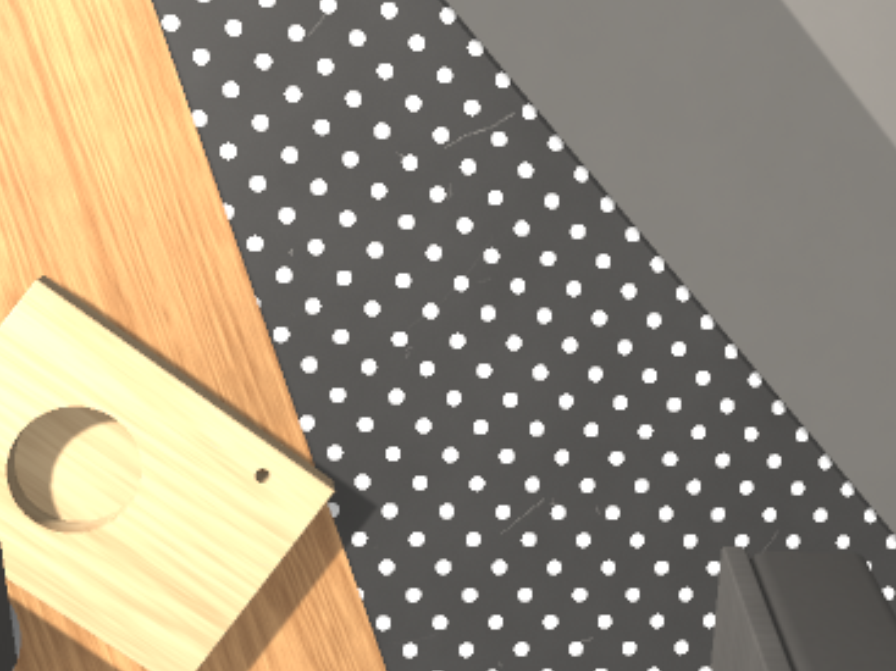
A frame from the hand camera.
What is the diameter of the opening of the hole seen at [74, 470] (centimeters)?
4.0 centimetres

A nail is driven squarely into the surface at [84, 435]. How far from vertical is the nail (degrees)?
0°

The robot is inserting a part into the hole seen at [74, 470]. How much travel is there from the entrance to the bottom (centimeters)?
1.2 centimetres

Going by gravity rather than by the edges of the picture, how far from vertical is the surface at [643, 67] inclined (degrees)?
90°

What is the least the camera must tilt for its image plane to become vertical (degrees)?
78°

